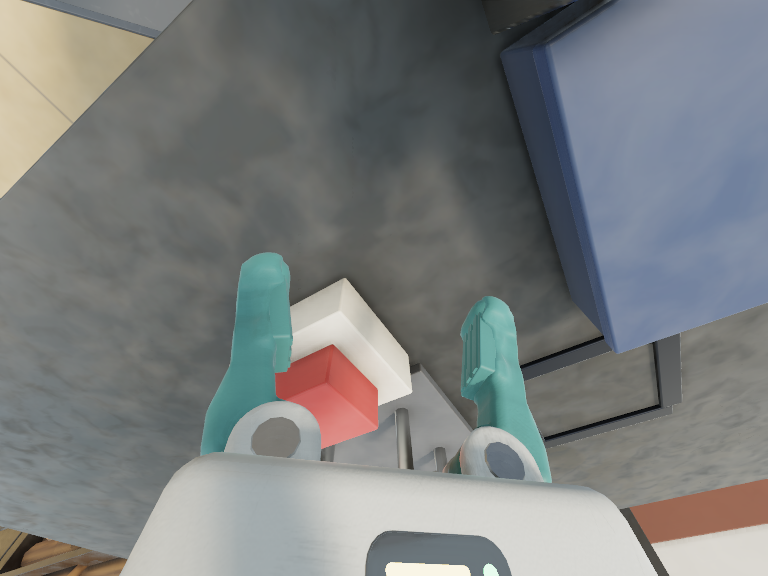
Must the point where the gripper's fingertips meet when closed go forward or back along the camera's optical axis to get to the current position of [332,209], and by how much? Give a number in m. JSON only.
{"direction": "forward", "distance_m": 0.089}

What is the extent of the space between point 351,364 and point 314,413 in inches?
1.72

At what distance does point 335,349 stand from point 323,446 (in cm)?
8.4

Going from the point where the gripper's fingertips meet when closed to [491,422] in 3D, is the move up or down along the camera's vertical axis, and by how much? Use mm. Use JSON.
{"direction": "down", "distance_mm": 33}

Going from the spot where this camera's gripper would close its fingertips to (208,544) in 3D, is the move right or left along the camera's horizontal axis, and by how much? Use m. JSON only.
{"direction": "left", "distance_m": 0.019}

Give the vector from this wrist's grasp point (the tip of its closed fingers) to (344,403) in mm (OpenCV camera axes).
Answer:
(-27, 77, 84)

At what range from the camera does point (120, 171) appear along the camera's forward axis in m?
0.20

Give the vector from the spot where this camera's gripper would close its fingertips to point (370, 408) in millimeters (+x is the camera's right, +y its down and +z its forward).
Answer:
(-10, 89, 107)

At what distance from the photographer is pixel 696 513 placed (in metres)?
1.98

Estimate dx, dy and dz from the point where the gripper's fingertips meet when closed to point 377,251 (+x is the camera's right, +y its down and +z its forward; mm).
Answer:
(-4, -32, 109)

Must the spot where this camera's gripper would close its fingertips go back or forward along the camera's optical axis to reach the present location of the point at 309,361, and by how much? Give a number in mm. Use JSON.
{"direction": "forward", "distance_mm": 100}

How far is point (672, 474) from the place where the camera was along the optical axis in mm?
465

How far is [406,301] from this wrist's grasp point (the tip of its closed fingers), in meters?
0.14

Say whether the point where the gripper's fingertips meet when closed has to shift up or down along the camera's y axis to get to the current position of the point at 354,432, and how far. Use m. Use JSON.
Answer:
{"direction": "down", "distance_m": 0.107}

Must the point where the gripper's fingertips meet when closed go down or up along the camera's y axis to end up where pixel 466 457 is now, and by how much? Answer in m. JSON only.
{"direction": "down", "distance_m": 0.034}

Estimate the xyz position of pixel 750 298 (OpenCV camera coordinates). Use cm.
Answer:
(22.6, 0.6, 18.4)

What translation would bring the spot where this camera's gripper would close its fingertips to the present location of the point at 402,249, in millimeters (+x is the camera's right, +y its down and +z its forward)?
(15, -33, 108)

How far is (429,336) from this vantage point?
0.28 meters

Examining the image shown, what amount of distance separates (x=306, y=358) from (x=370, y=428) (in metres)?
0.07

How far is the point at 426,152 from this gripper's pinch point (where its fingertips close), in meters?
0.12
